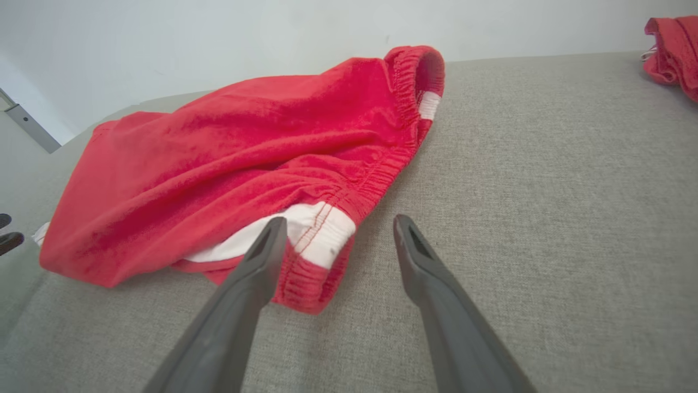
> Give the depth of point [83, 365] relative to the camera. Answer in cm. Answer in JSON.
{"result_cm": 15}
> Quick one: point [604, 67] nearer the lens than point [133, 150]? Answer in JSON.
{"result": false}
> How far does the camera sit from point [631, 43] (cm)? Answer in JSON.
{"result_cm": 39}
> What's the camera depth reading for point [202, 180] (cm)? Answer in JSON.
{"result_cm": 17}
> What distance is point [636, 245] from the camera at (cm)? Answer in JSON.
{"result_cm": 13}
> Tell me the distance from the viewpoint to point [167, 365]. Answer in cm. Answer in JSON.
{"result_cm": 6}
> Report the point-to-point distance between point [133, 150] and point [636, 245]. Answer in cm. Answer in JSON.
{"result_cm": 32}
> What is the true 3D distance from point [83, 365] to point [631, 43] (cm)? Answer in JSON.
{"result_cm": 76}
